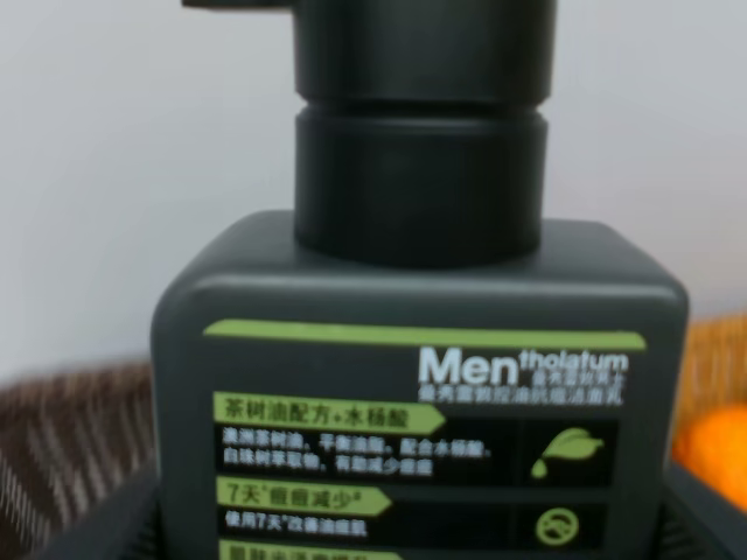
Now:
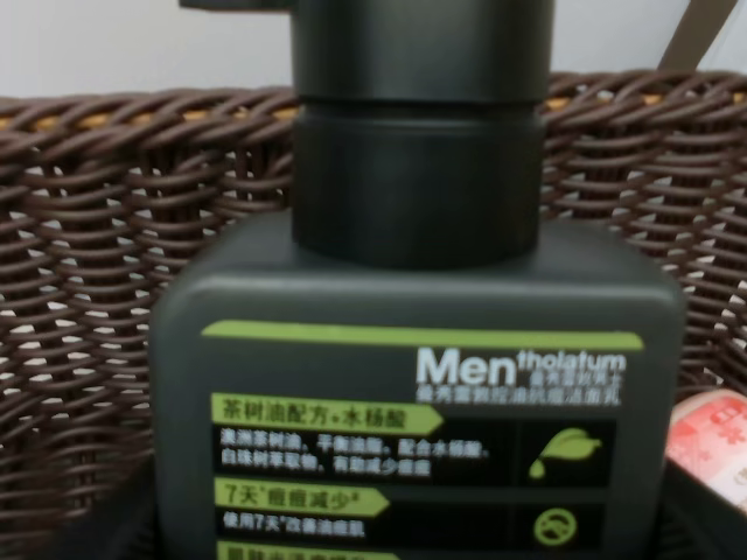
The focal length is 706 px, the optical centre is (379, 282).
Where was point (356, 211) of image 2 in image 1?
moved
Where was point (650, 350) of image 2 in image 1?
moved
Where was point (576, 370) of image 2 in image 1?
moved
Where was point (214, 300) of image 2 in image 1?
moved
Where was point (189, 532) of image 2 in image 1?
on the gripper
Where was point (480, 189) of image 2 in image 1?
moved
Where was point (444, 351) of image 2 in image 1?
moved
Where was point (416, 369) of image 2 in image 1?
moved
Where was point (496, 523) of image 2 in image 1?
moved
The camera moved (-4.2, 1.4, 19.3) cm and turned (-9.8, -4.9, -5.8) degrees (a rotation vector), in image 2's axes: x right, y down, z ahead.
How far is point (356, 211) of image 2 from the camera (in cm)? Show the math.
Match in image 1: it moved, so can't triangulate
Depth by eye ≈ 7.4 cm
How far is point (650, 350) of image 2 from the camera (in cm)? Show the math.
Match in image 1: it moved, so can't triangulate
Depth by eye ≈ 7.2 cm
